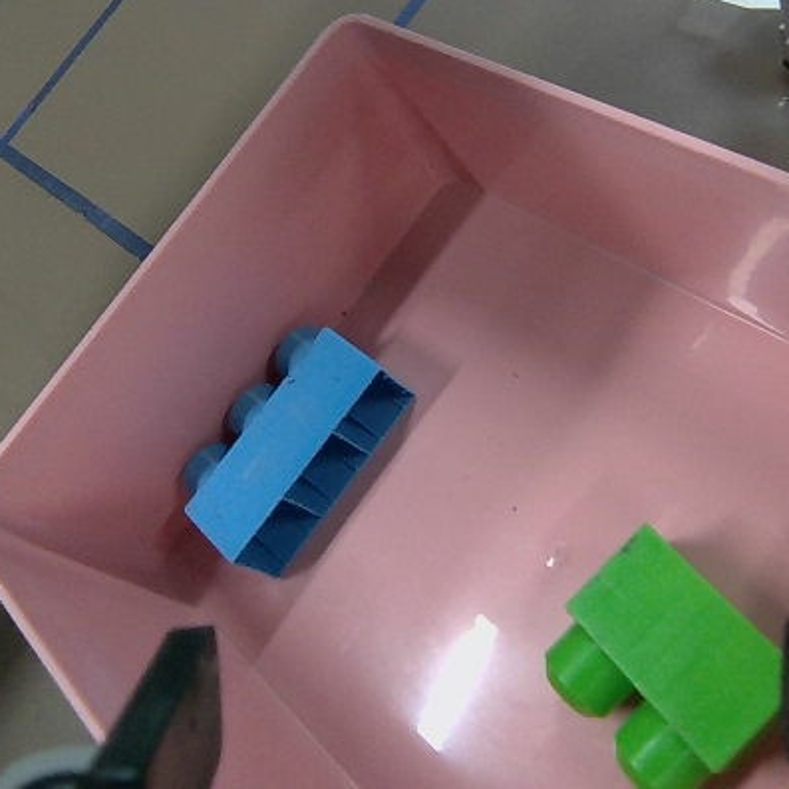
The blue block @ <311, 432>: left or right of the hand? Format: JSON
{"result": "left"}
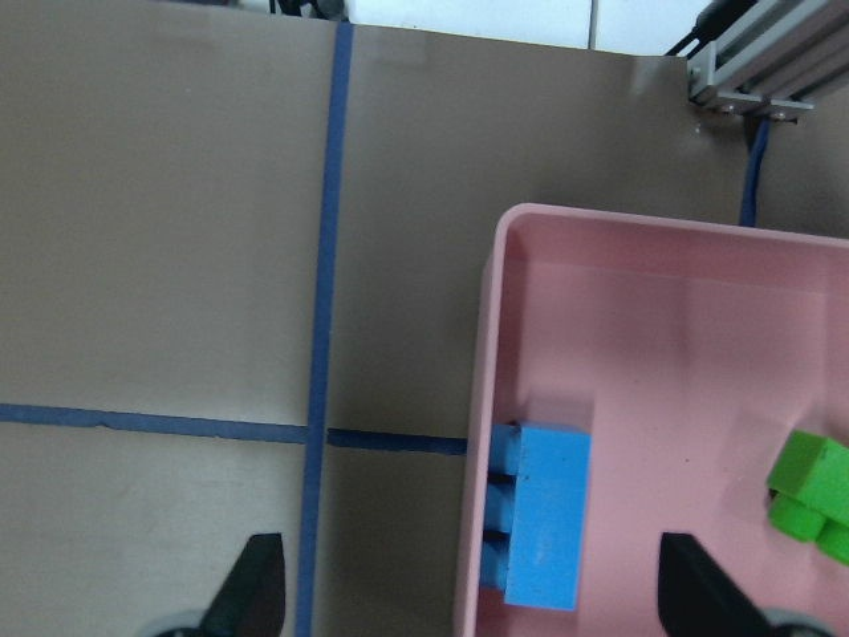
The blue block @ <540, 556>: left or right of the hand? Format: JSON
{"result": "right"}
